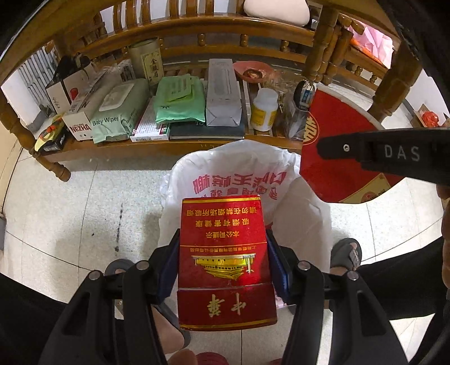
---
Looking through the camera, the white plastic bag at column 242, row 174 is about 30.1 cm away.
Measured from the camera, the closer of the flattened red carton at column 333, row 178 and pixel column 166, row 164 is the flattened red carton at column 333, row 178.
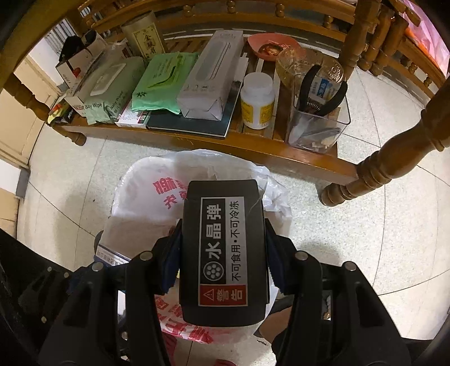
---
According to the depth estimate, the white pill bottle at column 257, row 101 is 21.2 cm from the camera.
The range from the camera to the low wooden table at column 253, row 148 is 26.5 cm.
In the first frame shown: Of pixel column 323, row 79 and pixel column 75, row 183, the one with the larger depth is pixel column 323, row 79.
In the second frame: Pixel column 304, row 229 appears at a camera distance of 38.5 cm.
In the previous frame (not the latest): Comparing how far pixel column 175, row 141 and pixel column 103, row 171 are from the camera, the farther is pixel column 103, row 171.
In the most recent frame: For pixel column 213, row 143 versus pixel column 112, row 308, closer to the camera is pixel column 112, row 308.
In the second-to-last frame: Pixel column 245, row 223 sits 11.0 cm from the camera.
